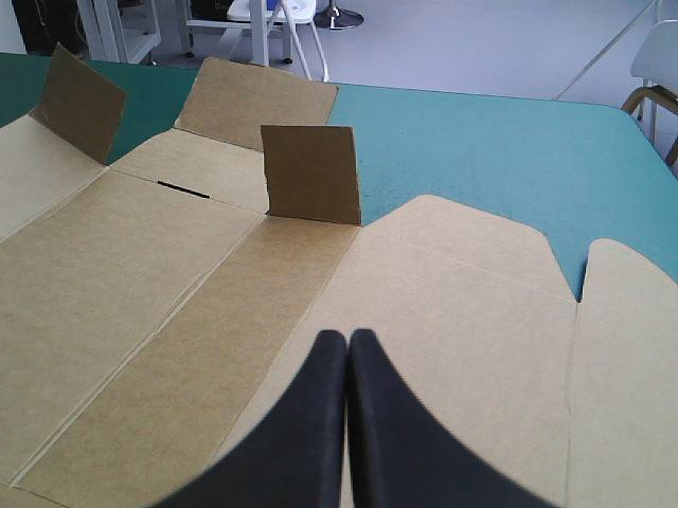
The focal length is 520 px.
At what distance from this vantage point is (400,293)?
0.415 m

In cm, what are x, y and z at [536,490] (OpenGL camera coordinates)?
(11.2, -14.8, -29.8)

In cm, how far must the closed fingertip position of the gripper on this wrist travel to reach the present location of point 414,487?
6.0

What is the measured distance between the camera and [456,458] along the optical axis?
7.1cm

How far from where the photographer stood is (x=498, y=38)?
309.6 centimetres

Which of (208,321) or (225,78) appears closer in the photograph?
(208,321)

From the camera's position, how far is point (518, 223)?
497 millimetres

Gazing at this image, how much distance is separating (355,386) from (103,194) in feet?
1.527

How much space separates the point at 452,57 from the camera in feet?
9.437

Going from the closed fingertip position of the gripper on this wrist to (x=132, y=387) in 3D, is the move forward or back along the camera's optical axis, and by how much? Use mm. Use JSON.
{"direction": "forward", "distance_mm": 211}

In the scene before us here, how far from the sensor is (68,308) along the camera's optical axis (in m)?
0.383

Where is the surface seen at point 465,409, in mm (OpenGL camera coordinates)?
(81, -115, -335)

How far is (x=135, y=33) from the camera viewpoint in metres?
2.748

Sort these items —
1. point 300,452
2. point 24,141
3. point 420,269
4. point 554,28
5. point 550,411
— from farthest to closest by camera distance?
point 554,28 → point 24,141 → point 420,269 → point 550,411 → point 300,452

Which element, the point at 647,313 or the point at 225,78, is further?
the point at 225,78

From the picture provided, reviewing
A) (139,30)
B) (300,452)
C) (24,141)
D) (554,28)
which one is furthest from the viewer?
(554,28)

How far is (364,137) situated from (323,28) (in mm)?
2759

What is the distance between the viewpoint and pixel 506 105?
719 millimetres

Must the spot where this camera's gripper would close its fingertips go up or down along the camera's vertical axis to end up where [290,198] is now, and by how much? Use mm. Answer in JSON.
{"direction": "up", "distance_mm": 60}

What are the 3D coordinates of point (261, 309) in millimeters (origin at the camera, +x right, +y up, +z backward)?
(-58, -61, -393)

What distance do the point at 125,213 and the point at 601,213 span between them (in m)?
0.458

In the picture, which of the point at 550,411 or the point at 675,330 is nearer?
the point at 550,411

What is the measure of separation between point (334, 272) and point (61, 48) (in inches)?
14.57

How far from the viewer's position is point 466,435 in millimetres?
321

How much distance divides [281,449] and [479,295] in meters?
0.365

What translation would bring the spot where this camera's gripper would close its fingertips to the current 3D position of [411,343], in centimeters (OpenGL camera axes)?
(5.1, -5.0, -25.3)

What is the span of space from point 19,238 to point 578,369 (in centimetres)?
44.8
